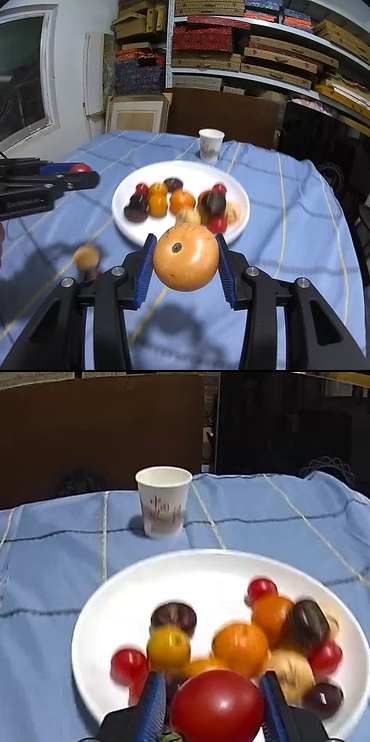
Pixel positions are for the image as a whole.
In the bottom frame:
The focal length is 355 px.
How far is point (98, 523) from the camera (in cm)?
49.4
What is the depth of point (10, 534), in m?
0.460
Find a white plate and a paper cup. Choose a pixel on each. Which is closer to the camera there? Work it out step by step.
White plate: pixel (100, 613), depth ~ 31.0 cm
Paper cup: pixel (164, 501), depth ~ 43.0 cm
Compare the depths: 31.0 < 43.0
Closer to the camera: white plate
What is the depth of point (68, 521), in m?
0.490
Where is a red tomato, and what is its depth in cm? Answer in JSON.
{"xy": [218, 714], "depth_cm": 10.2}
